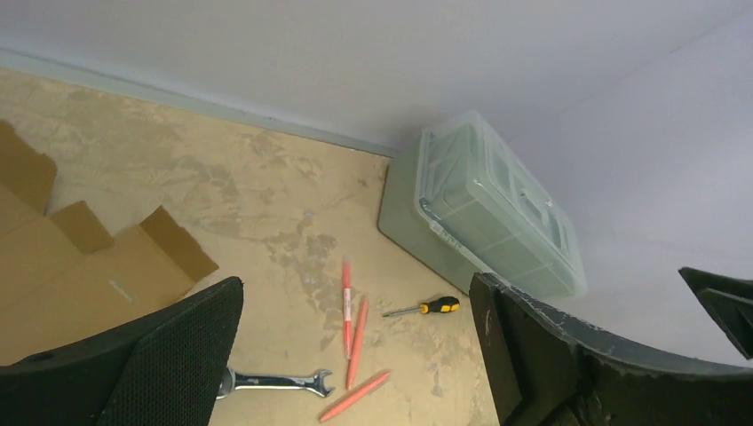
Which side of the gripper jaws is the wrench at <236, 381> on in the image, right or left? left
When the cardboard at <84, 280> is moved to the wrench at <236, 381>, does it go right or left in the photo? right
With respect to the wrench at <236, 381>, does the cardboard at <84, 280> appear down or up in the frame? up
